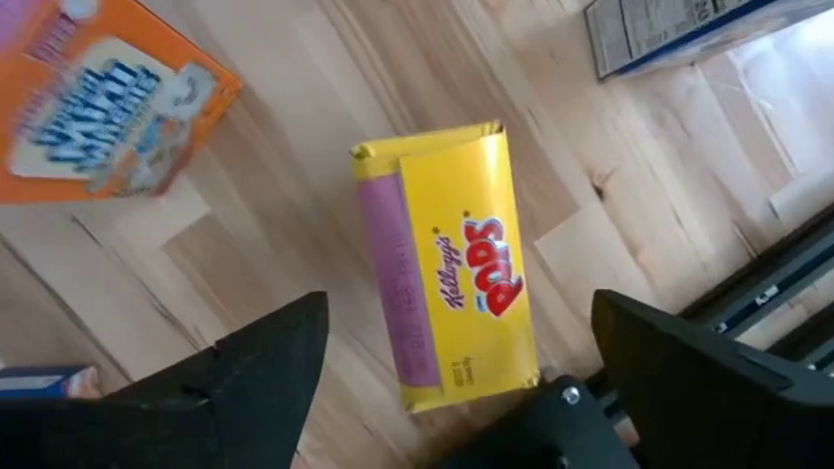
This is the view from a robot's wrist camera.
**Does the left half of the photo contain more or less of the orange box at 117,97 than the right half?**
more

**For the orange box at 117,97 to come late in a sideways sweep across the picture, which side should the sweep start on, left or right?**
right

